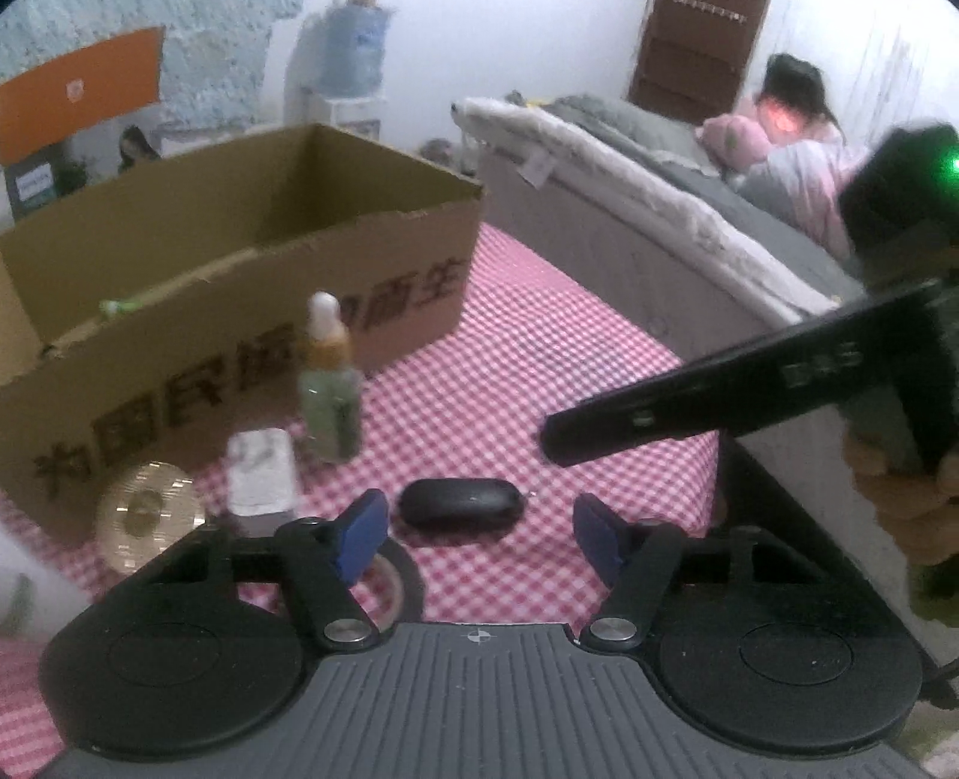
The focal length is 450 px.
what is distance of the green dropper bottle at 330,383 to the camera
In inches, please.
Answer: 8 in
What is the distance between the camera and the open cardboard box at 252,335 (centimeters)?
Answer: 19 cm
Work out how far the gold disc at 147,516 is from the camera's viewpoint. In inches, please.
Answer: 6 in
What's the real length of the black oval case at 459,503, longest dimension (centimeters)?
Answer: 6 cm
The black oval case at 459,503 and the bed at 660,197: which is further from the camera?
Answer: The bed
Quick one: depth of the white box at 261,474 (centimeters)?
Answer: 17 cm
